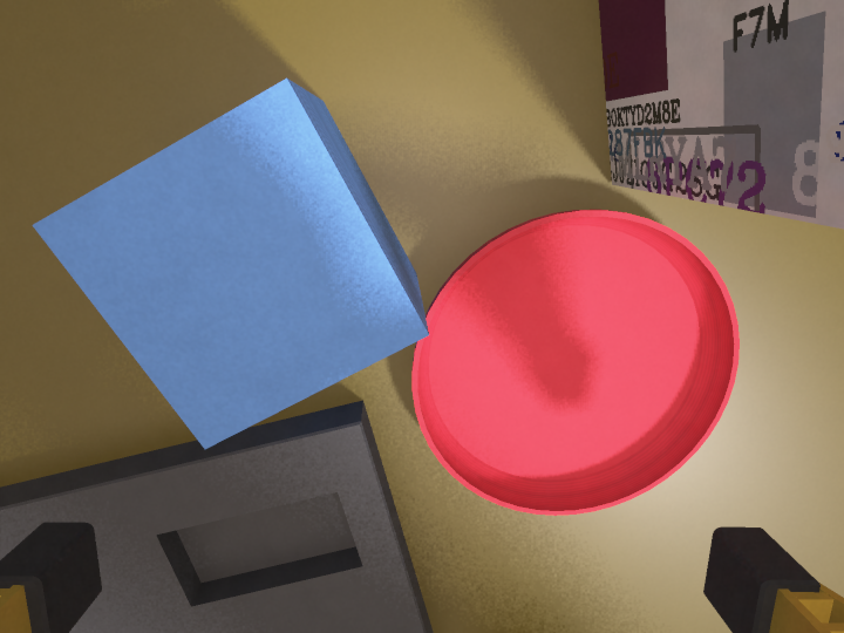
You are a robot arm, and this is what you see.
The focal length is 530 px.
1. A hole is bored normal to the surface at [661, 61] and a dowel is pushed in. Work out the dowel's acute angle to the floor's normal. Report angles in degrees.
90
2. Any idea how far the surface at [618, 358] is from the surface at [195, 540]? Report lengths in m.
0.113
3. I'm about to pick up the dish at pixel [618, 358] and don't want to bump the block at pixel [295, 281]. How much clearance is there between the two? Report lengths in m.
0.004
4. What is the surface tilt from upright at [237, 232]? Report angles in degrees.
90
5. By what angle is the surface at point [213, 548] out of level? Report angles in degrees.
0
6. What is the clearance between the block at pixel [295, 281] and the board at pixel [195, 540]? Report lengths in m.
0.017
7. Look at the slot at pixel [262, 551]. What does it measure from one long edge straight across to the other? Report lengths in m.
0.022
